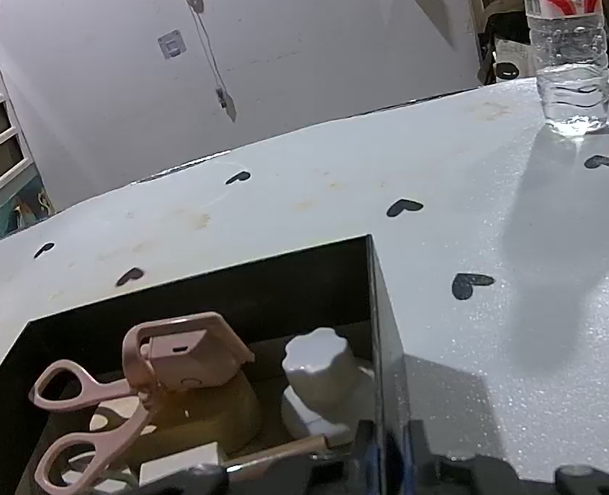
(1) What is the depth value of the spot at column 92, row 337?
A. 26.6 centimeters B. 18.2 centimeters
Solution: A.
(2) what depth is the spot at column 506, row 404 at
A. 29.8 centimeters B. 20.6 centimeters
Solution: B.
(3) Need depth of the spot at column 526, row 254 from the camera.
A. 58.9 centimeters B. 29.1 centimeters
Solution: B.
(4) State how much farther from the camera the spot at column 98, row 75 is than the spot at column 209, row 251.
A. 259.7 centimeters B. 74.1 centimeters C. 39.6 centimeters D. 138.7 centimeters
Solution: B.
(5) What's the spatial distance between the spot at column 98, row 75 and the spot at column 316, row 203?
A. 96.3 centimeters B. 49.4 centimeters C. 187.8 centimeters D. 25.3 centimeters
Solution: A.
